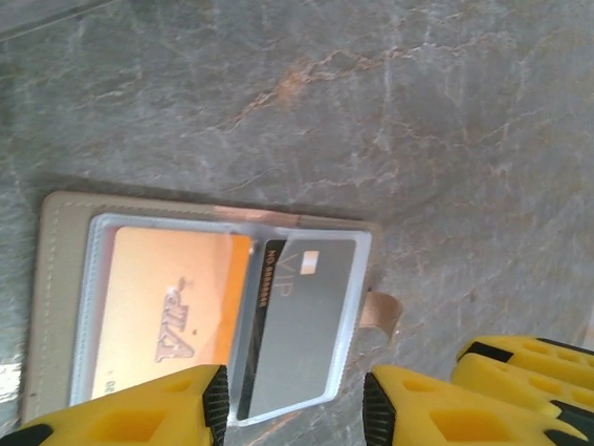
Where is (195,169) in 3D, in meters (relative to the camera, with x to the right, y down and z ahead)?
(-0.038, -0.020, 0.156)

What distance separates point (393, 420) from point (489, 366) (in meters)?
0.103

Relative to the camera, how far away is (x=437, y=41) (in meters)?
0.228

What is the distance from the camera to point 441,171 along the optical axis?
0.259 metres

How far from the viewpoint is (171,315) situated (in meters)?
0.153

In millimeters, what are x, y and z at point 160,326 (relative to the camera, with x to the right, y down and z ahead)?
(-51, 39, 152)

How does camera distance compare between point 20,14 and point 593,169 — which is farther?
point 593,169

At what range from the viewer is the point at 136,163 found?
0.464 ft

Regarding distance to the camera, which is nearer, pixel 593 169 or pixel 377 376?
pixel 377 376

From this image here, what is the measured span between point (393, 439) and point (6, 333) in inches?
4.81

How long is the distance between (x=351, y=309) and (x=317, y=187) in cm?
6.7

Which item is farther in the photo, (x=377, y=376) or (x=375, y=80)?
(x=375, y=80)

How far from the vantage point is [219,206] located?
165 millimetres

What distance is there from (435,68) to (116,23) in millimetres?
171

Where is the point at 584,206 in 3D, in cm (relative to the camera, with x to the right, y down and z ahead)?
(30.8, -1.8, 44.4)

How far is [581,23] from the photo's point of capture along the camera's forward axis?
1.110 feet

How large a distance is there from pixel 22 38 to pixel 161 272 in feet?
0.269

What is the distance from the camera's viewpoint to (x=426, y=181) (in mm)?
252

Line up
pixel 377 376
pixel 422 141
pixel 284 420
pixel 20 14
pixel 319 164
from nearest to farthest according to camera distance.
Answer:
pixel 377 376 → pixel 20 14 → pixel 319 164 → pixel 284 420 → pixel 422 141

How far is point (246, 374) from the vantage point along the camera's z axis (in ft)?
0.595

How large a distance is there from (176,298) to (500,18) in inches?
10.18

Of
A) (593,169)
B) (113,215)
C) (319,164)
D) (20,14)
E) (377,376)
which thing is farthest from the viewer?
(593,169)

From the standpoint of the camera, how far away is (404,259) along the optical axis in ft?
0.839
